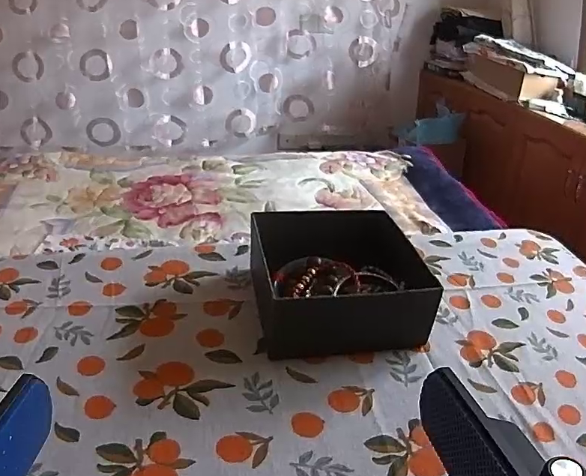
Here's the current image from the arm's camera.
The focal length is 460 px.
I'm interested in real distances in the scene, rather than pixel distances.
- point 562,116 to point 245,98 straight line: 142.4 cm
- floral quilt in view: Yes
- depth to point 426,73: 222.5 cm
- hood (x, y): Hood not found
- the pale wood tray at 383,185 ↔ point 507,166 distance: Not in frame
